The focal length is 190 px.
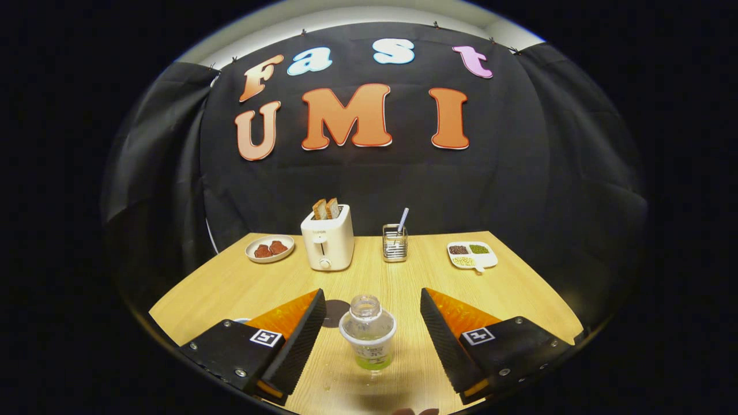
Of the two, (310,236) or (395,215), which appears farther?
(395,215)

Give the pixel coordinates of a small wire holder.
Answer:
[395,243]

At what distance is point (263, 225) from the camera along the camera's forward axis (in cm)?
81.2

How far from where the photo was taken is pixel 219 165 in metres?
0.729

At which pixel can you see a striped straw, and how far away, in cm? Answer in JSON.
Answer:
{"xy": [403, 219], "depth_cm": 59.4}

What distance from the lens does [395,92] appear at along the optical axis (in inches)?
22.05

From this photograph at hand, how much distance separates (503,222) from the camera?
2.236ft

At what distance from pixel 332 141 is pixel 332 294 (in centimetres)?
58.3

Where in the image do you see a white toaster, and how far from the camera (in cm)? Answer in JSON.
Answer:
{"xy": [327, 245], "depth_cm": 46.6}

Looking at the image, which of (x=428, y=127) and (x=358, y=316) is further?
(x=428, y=127)

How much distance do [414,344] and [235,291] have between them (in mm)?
433

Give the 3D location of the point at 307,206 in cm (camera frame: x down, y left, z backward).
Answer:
(-4.2, 27.5, -74.2)

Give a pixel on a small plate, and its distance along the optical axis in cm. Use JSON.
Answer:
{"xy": [270, 249], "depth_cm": 57.0}

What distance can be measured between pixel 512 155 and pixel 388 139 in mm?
526

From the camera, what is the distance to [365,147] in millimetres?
640

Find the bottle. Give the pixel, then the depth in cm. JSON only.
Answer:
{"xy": [369, 337], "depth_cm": 15.9}

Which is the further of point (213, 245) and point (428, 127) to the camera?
point (213, 245)

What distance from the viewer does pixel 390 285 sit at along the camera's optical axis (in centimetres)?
41.7

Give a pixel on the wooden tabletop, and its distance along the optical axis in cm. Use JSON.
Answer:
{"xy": [519, 288], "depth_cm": 32.3}

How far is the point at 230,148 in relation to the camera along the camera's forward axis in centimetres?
69.3

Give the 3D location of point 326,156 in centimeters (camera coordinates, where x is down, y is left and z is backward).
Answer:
(-25.2, 18.3, -66.5)

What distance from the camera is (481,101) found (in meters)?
0.536

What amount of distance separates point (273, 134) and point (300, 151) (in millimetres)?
176
